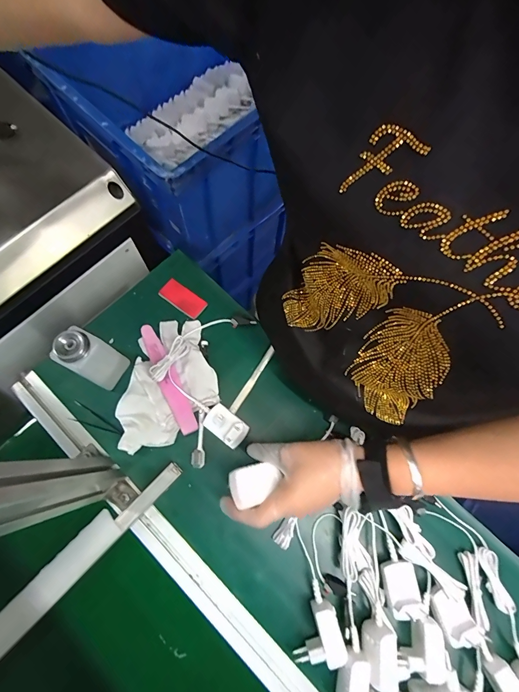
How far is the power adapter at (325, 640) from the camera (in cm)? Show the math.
Endpoints: (328, 601), (328, 668)
Physical size ≈ 8.0 cm
Size in pixels = 668 - 601 = 67 px
Focal length ≈ 330 px
Depth = focal length * physical size / size in pixels = 330 * 8.0 / 67 = 39.4 cm
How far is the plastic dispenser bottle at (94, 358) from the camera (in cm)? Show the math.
Endpoints: (55, 337), (122, 376)
Physical size ≈ 10.4 cm
Size in pixels = sqrt((122 - 55)^2 + (376 - 337)^2) = 78 px
Depth = focal length * physical size / size in pixels = 330 * 10.4 / 78 = 44.0 cm
